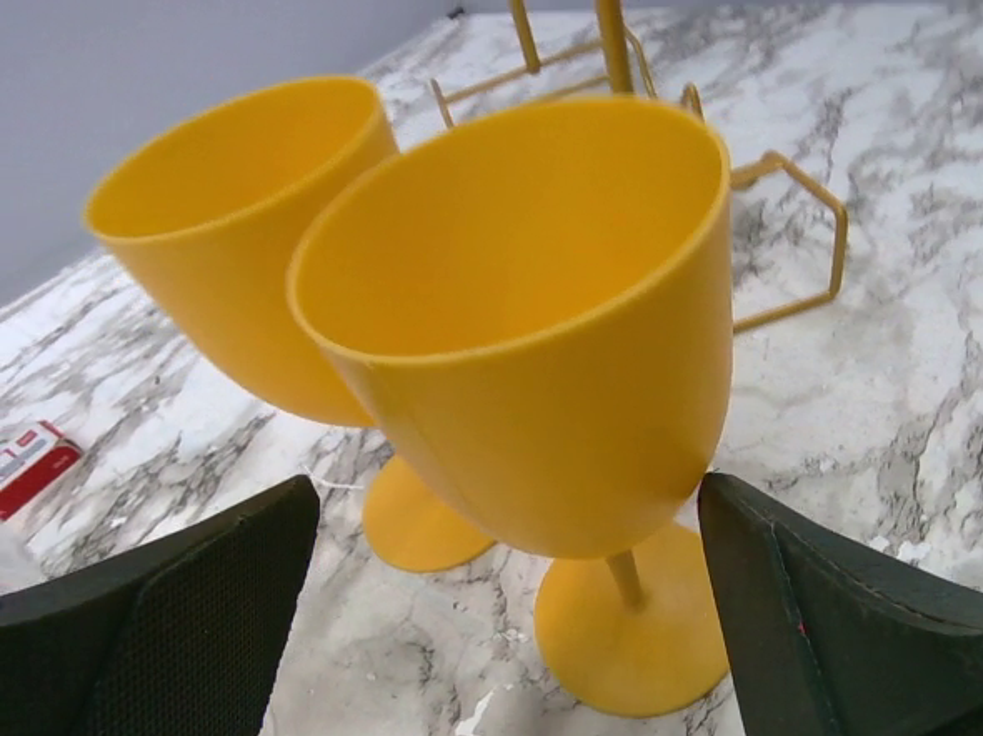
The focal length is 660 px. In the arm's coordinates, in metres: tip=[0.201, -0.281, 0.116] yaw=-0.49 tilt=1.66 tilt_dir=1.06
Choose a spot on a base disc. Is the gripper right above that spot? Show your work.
Base disc: at (417, 533)
Where the gripper would land: (588, 675)
Gap right in the picture ≈ -0.069 m
Gap up in the picture ≈ 0.068 m
Picture right, in the arm's axes = (cos(yaw), sin(yaw)) = (cos(-0.49), sin(-0.49)) = (0.882, -0.471)
Picture up, in the arm's axes = (-sin(yaw), cos(yaw)) = (0.471, 0.882)
Move = gap right * picture right + gap up * picture up = -0.069 * (0.882, -0.471) + 0.068 * (0.471, 0.882) = (-0.029, 0.092) m
Goal = tip + move = (0.201, -0.281) + (-0.029, 0.092) = (0.172, -0.189) m
Length of the move = sqrt((-0.029)^2 + 0.092^2) = 0.096 m
Lined up (within 0.02 m)? 0.096 >= 0.02, so no
